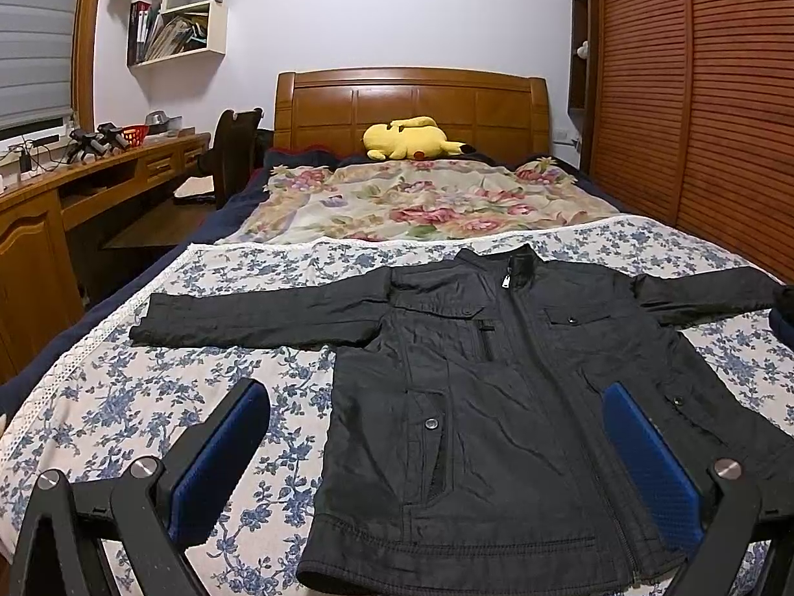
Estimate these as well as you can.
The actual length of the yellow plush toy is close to 38 centimetres.
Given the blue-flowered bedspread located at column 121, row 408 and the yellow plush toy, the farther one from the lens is the yellow plush toy.
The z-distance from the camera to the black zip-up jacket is 40 centimetres.
